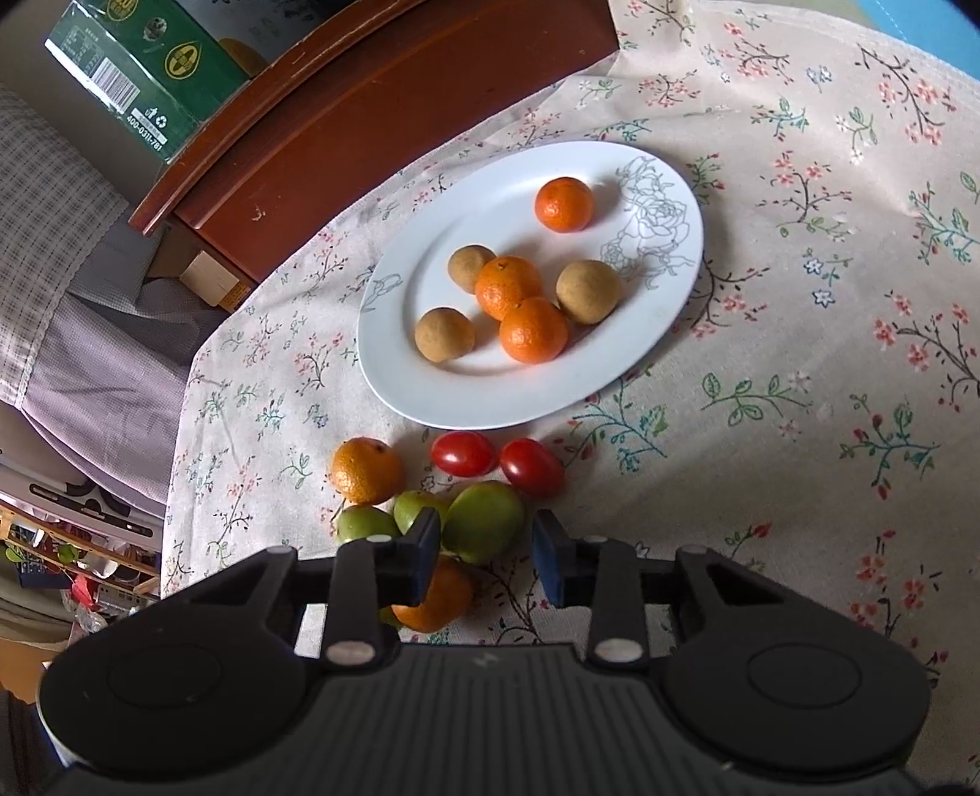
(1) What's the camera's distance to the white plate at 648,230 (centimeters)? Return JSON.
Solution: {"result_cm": 20.1}
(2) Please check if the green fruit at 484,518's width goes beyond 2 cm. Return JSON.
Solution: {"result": true}
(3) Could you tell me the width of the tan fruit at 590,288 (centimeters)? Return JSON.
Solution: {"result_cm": 2.7}
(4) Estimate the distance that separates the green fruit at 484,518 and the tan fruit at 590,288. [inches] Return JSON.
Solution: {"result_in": 4.0}
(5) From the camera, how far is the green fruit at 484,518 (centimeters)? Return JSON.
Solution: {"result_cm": 15.9}
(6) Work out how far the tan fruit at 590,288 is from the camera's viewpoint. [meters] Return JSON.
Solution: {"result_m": 0.182}
